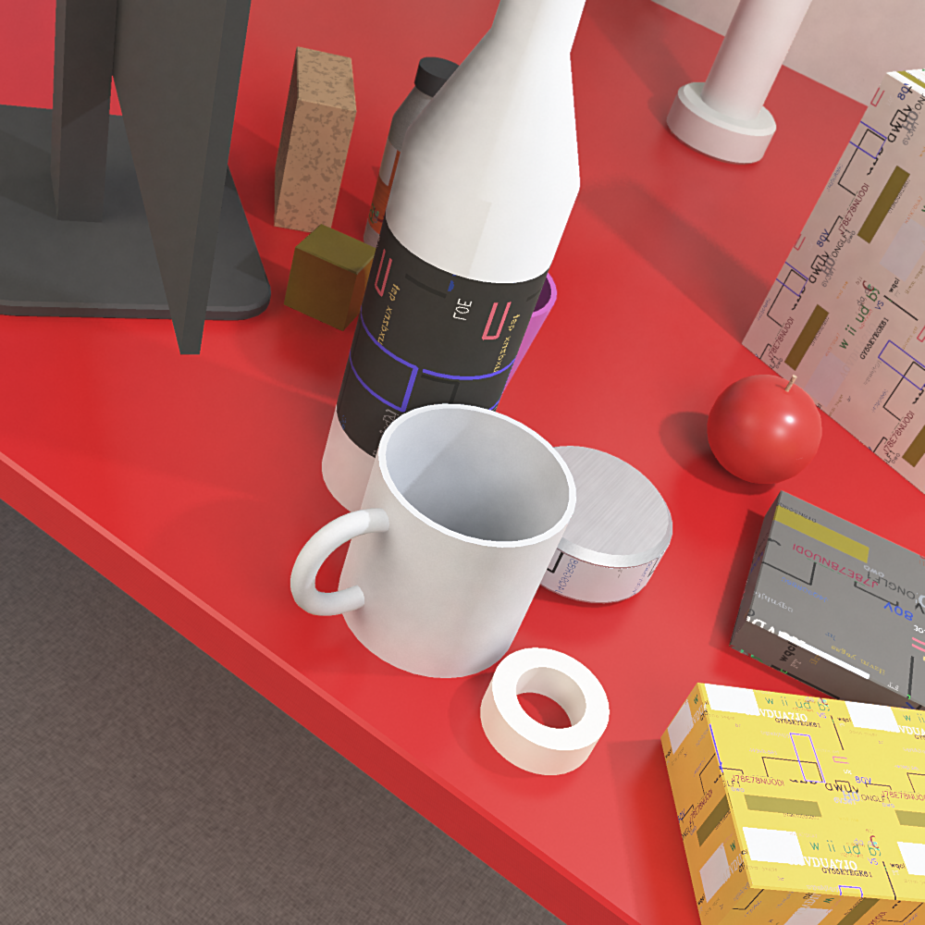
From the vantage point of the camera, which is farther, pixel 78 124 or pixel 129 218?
pixel 129 218

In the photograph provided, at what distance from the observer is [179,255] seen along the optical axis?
454mm

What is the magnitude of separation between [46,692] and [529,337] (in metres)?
0.976

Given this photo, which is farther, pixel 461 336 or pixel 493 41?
pixel 461 336

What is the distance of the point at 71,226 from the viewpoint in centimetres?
65.8

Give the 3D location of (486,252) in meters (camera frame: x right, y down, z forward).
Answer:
(0.010, -0.085, 0.456)

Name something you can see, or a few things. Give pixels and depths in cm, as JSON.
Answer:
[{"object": "can", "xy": [608, 530], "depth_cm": 54.8}, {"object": "block", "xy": [329, 277], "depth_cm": 65.0}]

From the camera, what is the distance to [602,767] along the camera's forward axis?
1.598 feet

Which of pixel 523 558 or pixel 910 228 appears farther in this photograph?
pixel 910 228

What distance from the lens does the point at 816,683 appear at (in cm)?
55.3

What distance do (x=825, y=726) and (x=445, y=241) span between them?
0.260 m

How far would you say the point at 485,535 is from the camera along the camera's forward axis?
547 millimetres

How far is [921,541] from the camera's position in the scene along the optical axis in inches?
26.41

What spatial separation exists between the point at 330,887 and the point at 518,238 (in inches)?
39.09

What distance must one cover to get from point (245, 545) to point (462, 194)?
0.196m

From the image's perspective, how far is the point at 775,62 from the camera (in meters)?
0.975

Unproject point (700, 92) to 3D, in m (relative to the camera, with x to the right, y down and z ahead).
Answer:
(0.218, -0.339, 1.029)

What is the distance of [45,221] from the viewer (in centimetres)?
65.4
